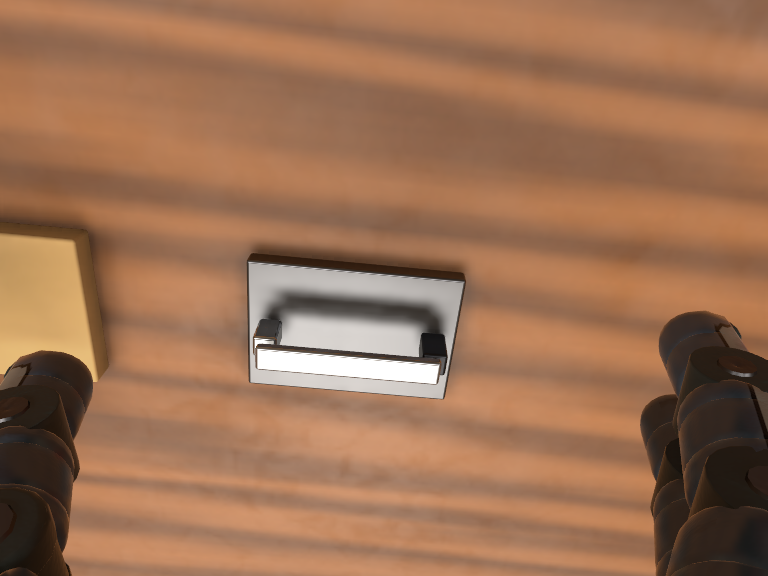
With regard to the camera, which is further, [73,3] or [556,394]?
[556,394]

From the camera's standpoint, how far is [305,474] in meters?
0.427

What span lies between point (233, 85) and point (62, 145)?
0.103m

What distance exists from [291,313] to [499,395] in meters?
0.153

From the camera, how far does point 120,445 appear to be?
0.416m

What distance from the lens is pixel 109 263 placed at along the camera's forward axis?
34.7cm

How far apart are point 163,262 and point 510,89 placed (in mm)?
224

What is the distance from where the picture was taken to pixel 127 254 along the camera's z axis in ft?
1.130

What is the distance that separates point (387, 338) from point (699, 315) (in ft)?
0.840

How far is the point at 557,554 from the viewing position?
0.464 m

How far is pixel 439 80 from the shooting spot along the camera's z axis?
29.6 centimetres

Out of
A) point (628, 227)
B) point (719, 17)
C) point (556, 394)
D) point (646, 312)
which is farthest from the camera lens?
point (556, 394)

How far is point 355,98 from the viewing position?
300 millimetres

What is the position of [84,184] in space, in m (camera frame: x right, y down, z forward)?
(-0.170, -0.059, 0.324)

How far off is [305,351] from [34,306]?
0.551 feet

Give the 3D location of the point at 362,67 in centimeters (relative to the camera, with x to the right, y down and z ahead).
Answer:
(-1.1, -11.3, 29.3)

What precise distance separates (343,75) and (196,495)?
1.080ft

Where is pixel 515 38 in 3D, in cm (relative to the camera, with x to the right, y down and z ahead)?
(6.6, -12.5, 28.6)

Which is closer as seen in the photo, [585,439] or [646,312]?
[646,312]

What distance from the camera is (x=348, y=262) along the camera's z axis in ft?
1.123

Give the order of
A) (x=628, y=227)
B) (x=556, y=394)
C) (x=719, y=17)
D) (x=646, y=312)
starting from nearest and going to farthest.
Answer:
1. (x=719, y=17)
2. (x=628, y=227)
3. (x=646, y=312)
4. (x=556, y=394)

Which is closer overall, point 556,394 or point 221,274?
point 221,274

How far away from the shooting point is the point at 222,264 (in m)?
0.347
